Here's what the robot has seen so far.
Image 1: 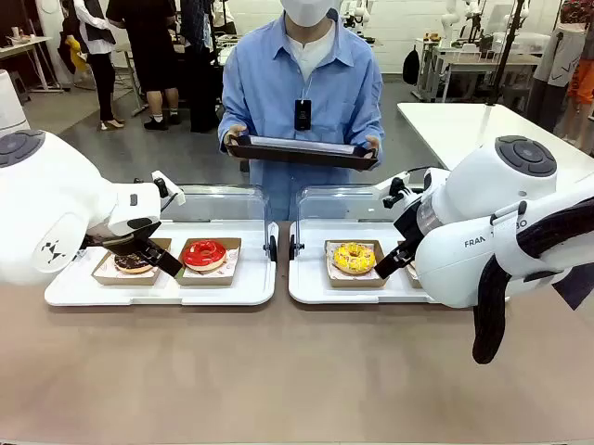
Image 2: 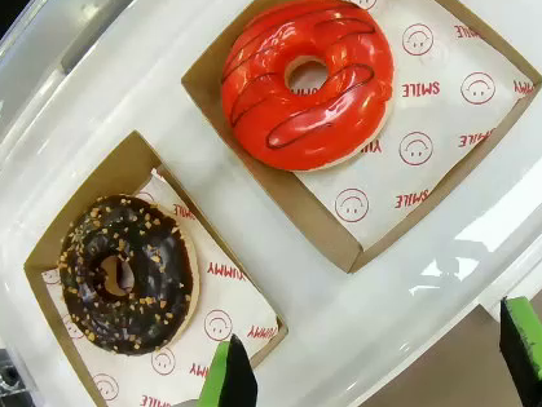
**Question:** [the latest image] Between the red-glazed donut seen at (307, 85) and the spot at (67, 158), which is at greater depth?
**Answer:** spot at (67, 158)

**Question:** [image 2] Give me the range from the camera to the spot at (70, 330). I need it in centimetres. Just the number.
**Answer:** 29.2

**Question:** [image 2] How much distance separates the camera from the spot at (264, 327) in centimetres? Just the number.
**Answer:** 25.2

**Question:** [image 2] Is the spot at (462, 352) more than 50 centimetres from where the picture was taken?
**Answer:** no

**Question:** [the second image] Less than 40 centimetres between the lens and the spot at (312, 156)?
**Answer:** yes

